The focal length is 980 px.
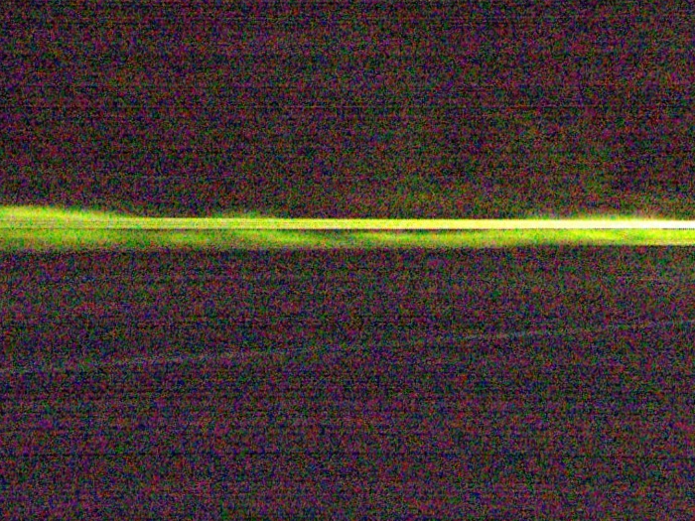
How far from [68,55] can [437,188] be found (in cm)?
1977

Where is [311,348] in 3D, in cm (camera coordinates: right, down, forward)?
(-36, 81, 947)

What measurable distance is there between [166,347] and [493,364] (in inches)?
118

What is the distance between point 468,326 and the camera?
444 inches

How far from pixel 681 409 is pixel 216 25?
4827cm

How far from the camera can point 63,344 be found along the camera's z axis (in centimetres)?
913

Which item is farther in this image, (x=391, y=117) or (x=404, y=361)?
(x=391, y=117)

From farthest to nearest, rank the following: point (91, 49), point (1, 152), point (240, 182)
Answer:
point (91, 49) > point (1, 152) > point (240, 182)

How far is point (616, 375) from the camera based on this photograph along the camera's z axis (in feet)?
27.8

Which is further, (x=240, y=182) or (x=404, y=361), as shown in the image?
(x=240, y=182)

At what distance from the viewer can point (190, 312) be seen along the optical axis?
1013 cm

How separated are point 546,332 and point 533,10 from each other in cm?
5533

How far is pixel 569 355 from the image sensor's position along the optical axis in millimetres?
9340

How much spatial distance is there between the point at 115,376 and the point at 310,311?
3471 mm

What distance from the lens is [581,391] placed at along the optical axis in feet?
25.5

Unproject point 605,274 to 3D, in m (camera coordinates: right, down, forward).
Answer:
(3.51, 0.17, 13.65)

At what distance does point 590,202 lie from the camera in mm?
48078

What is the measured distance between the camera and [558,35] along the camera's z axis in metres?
61.7

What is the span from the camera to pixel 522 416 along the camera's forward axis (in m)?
6.88

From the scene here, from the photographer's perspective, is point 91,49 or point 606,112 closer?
point 91,49

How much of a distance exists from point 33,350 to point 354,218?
2435cm

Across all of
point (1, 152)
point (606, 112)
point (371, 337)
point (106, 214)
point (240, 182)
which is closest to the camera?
point (371, 337)

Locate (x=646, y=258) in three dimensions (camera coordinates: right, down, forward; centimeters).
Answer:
(420, -4, 1410)
